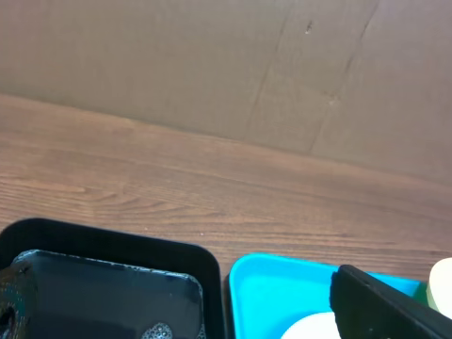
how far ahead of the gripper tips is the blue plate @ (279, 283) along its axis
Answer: ~16.5 centimeters
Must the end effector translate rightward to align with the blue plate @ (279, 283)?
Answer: yes
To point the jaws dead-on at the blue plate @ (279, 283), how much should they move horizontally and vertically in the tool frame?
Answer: right by 10.0 centimeters and down by 17.7 centimeters
